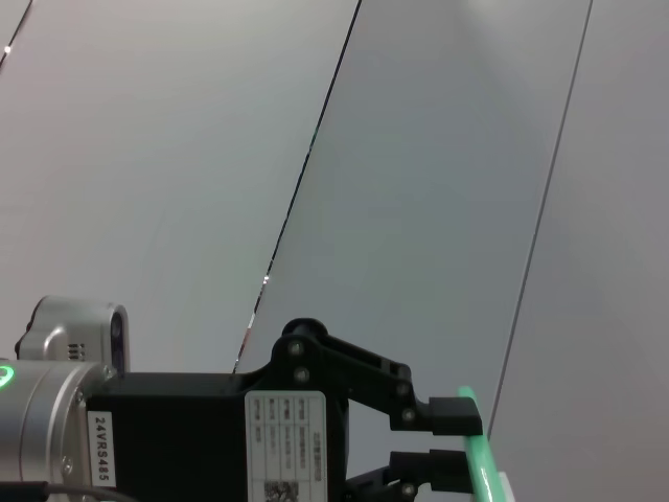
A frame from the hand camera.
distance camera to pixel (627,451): 50 cm
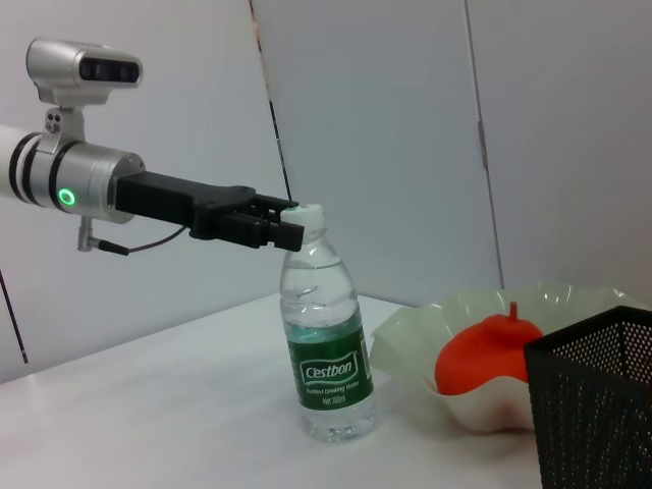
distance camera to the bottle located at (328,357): 45 cm
